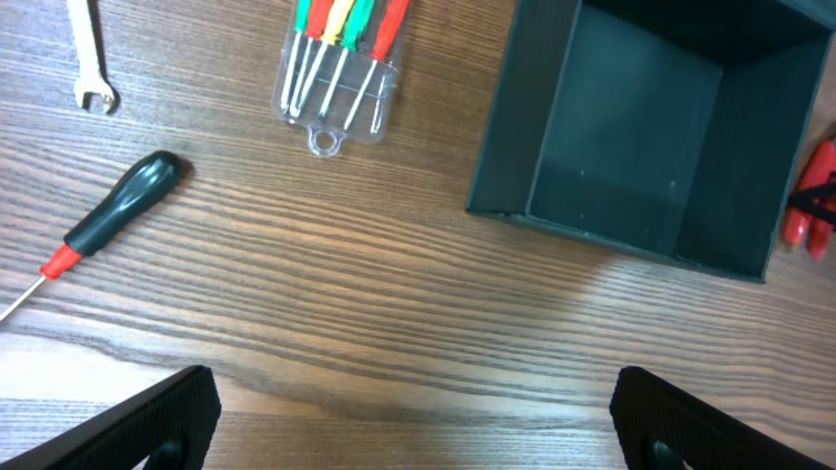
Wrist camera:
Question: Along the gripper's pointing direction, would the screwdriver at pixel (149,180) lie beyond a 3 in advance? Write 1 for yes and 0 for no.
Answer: 1

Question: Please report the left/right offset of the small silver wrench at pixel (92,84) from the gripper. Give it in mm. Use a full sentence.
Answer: The off-center distance of the small silver wrench at pixel (92,84) from the gripper centerline is 187 mm to the left.

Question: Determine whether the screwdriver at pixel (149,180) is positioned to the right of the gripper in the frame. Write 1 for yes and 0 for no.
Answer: 0

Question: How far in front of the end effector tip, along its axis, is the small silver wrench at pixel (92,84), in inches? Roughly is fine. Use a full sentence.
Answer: Along the tool axis, the small silver wrench at pixel (92,84) sits beyond the tool tip by 7 in.

